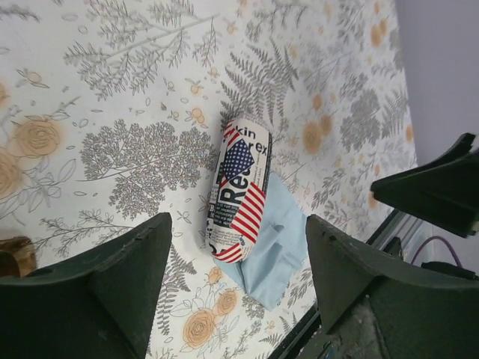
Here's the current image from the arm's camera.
Find: distance between gripper tips and the light blue cloth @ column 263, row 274.
Answer: Close to 9.0 in.
